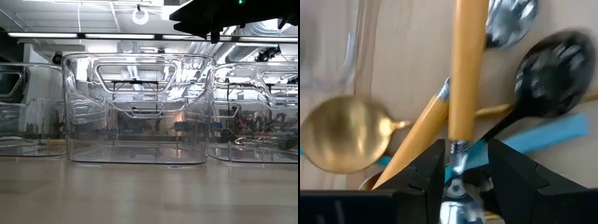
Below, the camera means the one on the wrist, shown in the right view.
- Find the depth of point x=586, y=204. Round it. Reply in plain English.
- Point x=586, y=204 has a depth from the camera of 4 centimeters.
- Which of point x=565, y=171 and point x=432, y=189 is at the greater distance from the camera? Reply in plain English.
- Between point x=565, y=171 and point x=432, y=189, the one lying at greater depth is point x=565, y=171.
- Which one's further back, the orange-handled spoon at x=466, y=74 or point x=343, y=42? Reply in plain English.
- As for the orange-handled spoon at x=466, y=74 and point x=343, y=42, the farther away is point x=343, y=42.
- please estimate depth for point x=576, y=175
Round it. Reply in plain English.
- From where the picture was taken, point x=576, y=175 is about 14 centimeters away.
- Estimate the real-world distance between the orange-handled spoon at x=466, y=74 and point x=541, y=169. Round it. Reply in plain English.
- A string stretched from the orange-handled spoon at x=466, y=74 to point x=541, y=169 would measure 6 centimeters.
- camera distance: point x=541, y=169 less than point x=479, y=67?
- Yep.
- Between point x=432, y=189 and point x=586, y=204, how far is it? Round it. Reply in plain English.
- The distance separating point x=586, y=204 and point x=432, y=189 is roughly 4 centimeters.
